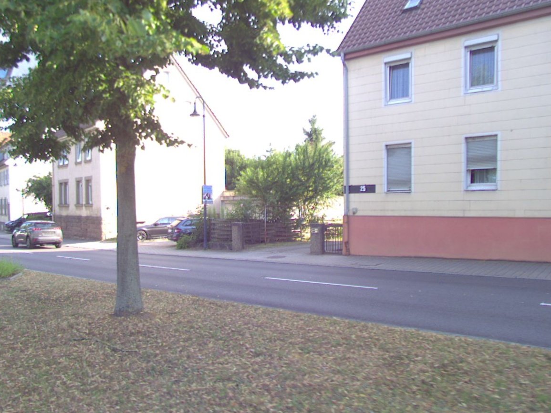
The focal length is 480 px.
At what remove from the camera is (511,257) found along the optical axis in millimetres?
14102

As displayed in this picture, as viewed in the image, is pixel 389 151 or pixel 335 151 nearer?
pixel 389 151

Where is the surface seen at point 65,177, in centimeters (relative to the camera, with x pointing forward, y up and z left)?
(3370, 203, 1526)

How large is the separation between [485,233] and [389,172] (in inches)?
141

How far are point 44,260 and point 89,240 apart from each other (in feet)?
38.8

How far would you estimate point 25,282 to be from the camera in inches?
408

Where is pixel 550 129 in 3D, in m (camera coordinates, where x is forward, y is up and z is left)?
(13.62, 2.05, -7.55)

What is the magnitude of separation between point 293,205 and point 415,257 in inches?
385

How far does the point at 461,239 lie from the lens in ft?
48.9

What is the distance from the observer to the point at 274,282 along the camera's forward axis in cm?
1135

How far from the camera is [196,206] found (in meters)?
22.3

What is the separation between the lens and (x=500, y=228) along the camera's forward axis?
14.3m

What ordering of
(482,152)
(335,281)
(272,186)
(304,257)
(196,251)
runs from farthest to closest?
(272,186) → (196,251) → (304,257) → (482,152) → (335,281)

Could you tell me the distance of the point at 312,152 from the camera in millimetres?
27467

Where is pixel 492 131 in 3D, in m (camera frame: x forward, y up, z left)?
(14.43, 2.14, -6.36)

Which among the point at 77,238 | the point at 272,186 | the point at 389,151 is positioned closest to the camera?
the point at 389,151

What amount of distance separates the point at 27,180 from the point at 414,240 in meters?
43.8

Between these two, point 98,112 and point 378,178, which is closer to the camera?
point 98,112

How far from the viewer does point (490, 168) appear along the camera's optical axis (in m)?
15.0

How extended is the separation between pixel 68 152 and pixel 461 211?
11.6 m

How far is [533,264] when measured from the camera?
1337 cm

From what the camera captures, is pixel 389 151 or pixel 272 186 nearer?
pixel 389 151

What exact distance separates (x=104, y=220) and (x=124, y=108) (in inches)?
1031
